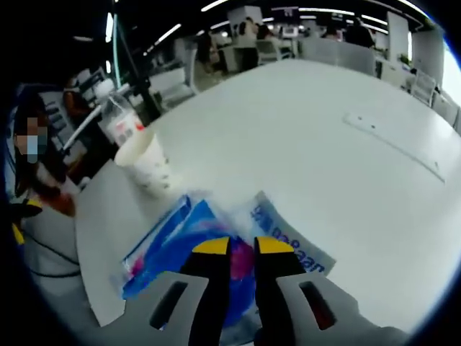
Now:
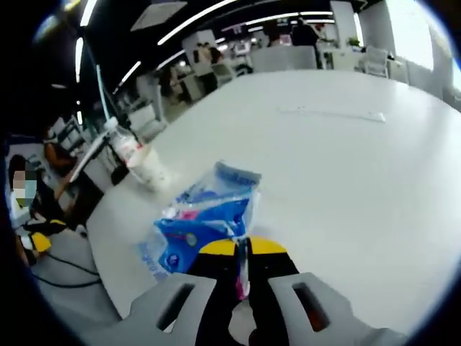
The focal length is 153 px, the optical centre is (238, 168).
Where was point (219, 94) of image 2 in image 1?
[264, 71]
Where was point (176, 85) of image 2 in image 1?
[214, 53]
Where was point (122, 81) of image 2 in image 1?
[159, 40]
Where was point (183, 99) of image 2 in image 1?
[219, 68]
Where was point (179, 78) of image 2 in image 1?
[218, 47]
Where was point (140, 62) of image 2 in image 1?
[180, 25]
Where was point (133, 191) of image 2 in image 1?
[131, 184]
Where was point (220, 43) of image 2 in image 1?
[267, 22]
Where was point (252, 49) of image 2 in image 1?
[299, 35]
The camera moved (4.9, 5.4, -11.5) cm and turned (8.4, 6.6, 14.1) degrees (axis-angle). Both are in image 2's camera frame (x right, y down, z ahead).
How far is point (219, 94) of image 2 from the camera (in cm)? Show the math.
Match in image 1: (264, 71)
Lens distortion: too large to triangulate
Estimated depth ≈ 70.2 cm
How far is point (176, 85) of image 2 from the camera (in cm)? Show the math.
Match in image 1: (214, 53)
Lens distortion: too large to triangulate
Estimated depth ≈ 363.5 cm
